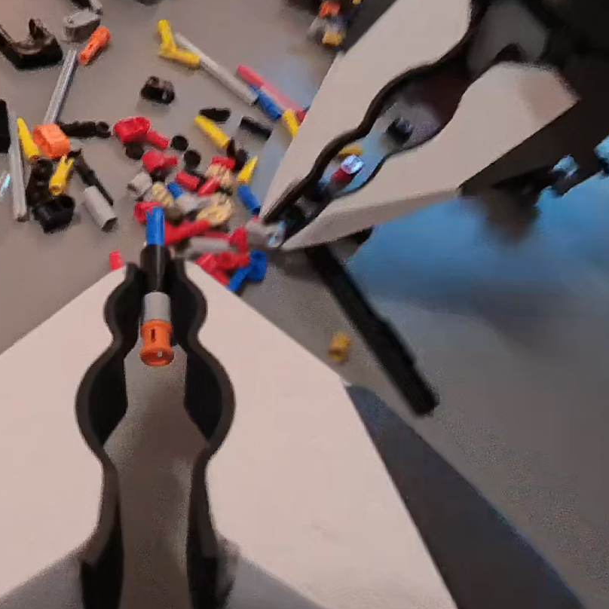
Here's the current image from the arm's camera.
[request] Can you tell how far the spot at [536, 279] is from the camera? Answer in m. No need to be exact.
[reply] 0.35 metres
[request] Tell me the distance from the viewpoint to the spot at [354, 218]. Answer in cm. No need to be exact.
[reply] 23 centimetres
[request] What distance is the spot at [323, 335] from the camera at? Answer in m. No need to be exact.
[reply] 0.25 metres
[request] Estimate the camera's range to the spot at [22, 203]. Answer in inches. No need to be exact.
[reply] 8 inches
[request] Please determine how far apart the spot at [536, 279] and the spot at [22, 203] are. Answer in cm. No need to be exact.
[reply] 26 centimetres
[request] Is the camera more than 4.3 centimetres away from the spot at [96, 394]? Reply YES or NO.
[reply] YES
